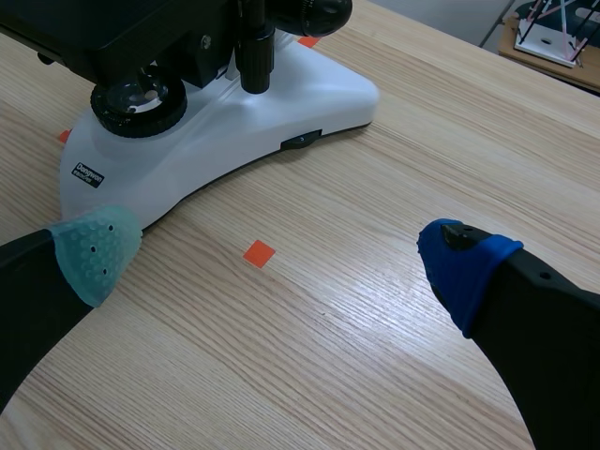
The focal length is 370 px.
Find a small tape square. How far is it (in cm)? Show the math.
Location: (258, 254)
Edges: (250, 263), (266, 245)
Size in the image = √((266 - 250)² + (263 - 245)²) = 24 px
Physical size ≈ 2.0 cm
Distance from the camera = focal length × physical size / size in the image = 370 × 2.0 / 24 = 30.8 cm
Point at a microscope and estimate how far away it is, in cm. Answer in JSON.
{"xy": [245, 123], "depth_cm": 29.2}
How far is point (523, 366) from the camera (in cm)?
7.8
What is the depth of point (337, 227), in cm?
31.8
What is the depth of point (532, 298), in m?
0.075
